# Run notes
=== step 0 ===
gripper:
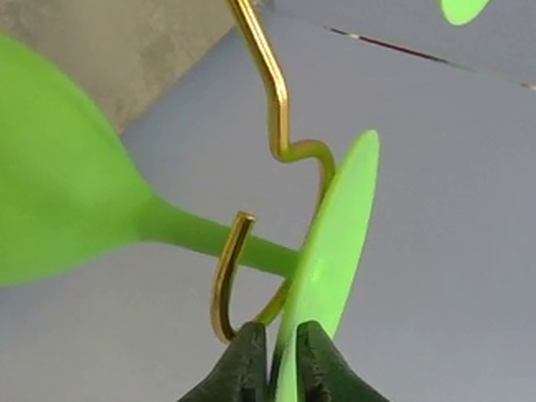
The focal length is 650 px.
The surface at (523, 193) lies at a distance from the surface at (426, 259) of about 0.105 m.
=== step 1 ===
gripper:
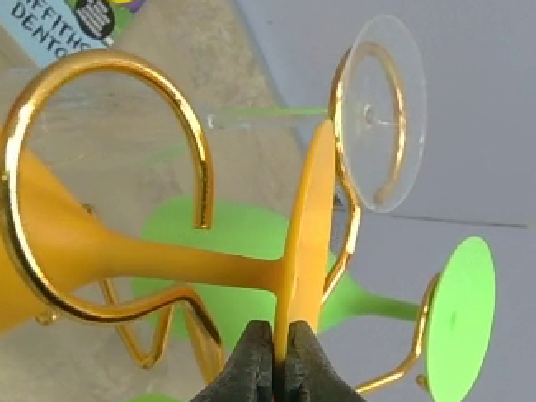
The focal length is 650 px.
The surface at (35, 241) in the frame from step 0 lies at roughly 0.156 m from the camera.
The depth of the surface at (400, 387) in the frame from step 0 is 0.425 m.
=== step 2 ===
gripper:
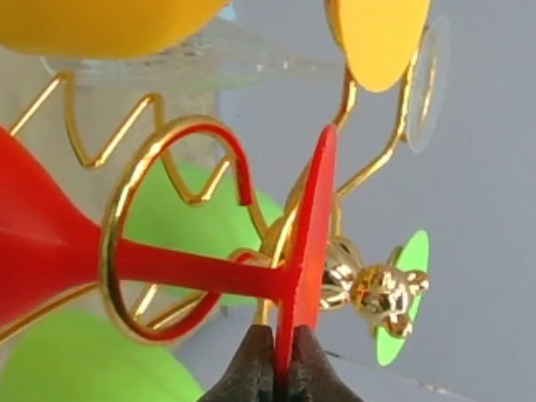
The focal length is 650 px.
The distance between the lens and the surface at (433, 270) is 0.701 m.
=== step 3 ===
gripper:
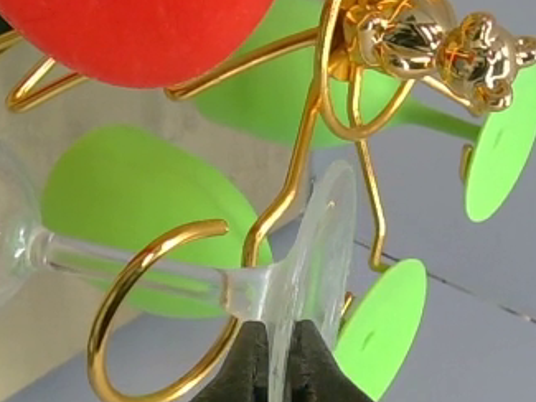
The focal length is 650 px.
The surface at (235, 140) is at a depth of 0.641 m.
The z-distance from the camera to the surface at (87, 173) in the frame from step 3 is 0.297 m.
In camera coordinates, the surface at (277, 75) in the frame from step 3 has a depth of 0.320 m.
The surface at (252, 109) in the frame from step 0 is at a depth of 0.613 m.
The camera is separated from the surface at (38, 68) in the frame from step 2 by 0.487 m.
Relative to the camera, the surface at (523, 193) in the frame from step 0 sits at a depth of 0.521 m.
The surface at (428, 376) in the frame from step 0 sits 0.428 m from the camera.
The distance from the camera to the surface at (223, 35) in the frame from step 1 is 0.601 m.
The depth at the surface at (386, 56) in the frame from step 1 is 0.206 m.
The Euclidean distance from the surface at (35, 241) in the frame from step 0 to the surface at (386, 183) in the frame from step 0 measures 0.417 m.
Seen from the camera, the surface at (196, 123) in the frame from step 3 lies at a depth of 0.588 m.
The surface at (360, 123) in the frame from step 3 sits 0.215 m from the camera.
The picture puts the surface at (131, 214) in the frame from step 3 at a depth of 0.282 m.
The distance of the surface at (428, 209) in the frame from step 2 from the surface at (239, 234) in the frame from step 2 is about 0.367 m.
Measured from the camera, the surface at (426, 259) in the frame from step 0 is 0.489 m away.
